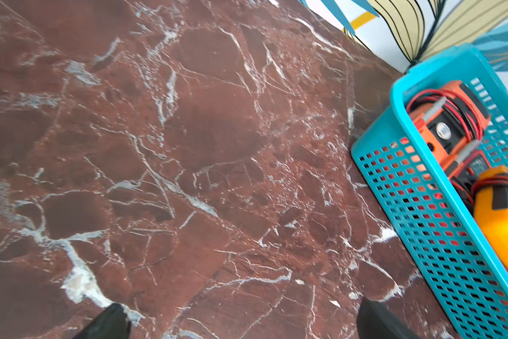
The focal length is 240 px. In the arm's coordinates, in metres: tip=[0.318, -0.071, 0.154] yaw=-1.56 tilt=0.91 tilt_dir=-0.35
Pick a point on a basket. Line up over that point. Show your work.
Basket: at (374, 146)
Where the gripper would land: (177, 289)
Error right in the image ≈ 0.214 m
Error up in the image ≈ 0.147 m
Image right, in the arm's axes = (cos(yaw), sin(yaw)) = (cos(-1.56), sin(-1.56)) = (0.011, -1.000)
Image up, in the arm's axes = (-sin(yaw), cos(yaw)) = (1.000, 0.011)
Move = error right * image right + error up * image up = 0.214 * (0.011, -1.000) + 0.147 * (1.000, 0.011) = (0.149, -0.212) m
Target = tip + move = (0.318, -0.071) + (0.149, -0.212) = (0.467, -0.283) m
Distance to move = sqrt(0.149^2 + (-0.212)^2) = 0.259 m
Lined up to begin with (within 0.02 m)? 0.259 >= 0.02, so no
